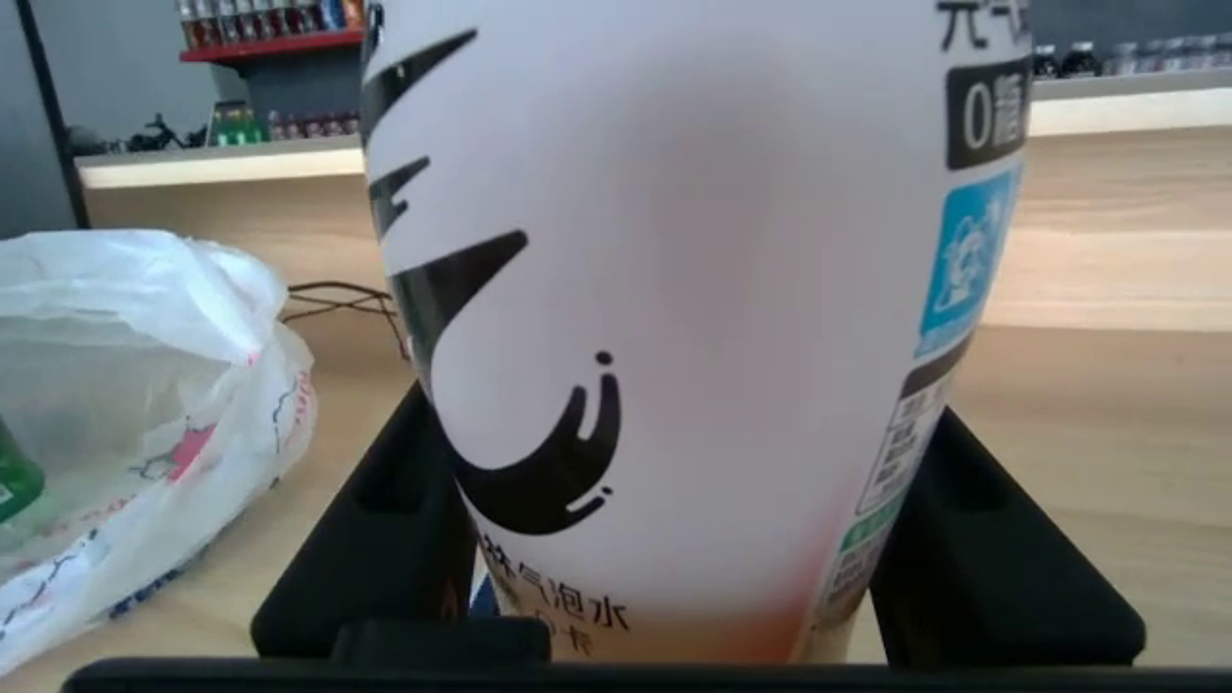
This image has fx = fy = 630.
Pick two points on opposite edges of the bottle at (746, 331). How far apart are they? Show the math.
Real span: about 5.8 cm
Edge pixels: (409, 331), (973, 331)
Apparent span = 973 - 409 = 564 px
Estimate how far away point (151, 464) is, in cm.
39.3
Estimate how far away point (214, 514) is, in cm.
30.1
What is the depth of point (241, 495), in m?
0.312
